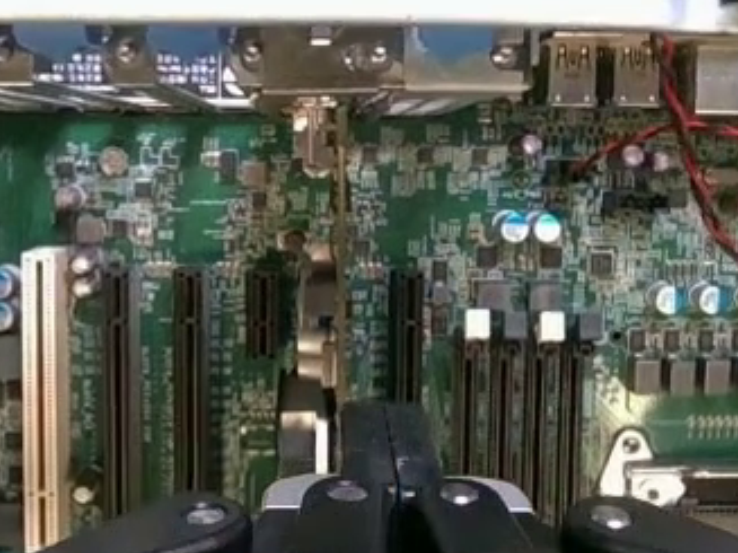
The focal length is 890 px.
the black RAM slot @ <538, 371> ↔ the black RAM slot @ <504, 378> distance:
1.0 cm
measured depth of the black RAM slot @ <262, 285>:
25.0 cm
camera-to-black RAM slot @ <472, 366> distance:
25.6 cm
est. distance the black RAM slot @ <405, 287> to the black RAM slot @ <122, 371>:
8.3 cm
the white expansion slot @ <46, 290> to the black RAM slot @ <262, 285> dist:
6.0 cm
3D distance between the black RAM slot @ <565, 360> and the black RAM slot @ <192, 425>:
10.8 cm
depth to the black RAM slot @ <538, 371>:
25.6 cm
